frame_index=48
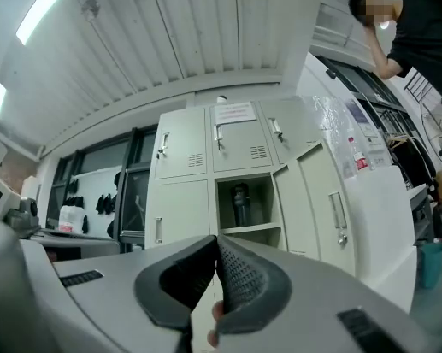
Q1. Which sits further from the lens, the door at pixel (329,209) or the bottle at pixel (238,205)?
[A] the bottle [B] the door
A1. A

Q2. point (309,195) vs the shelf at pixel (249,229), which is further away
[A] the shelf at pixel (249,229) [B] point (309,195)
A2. A

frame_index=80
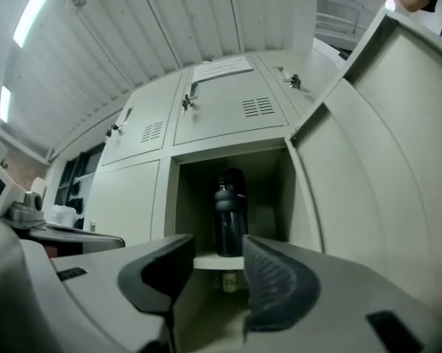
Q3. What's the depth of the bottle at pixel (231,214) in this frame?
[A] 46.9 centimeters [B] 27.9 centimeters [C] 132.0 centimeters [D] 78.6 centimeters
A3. B

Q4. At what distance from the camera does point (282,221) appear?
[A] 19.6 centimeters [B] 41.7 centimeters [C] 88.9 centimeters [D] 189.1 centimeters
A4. B

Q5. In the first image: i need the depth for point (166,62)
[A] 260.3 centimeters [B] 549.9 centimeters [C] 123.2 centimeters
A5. C

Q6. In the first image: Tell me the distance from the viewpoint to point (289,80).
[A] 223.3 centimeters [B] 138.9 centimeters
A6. B

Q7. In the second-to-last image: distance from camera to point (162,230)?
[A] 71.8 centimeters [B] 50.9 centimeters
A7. B

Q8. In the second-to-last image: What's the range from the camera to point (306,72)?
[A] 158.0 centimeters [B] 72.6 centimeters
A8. A

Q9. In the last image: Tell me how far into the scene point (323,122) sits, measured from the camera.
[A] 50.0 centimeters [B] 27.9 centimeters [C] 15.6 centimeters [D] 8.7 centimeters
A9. C

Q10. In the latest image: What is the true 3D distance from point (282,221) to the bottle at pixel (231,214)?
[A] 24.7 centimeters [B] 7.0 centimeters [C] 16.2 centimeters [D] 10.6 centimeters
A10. A

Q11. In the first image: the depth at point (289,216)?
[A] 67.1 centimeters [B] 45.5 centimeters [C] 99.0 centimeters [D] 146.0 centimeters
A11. B

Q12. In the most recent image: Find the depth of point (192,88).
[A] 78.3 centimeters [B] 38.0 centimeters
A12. B

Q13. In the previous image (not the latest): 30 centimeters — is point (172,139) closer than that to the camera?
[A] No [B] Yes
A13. A

